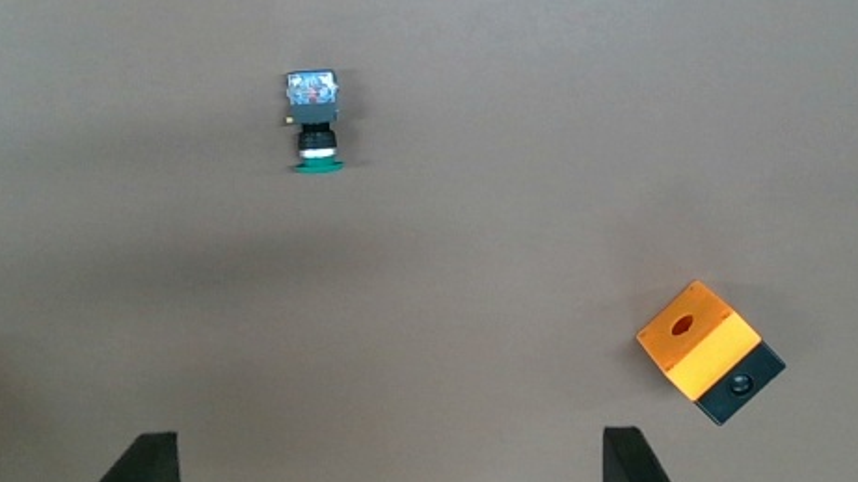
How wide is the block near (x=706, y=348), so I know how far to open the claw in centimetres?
around 9.5 cm

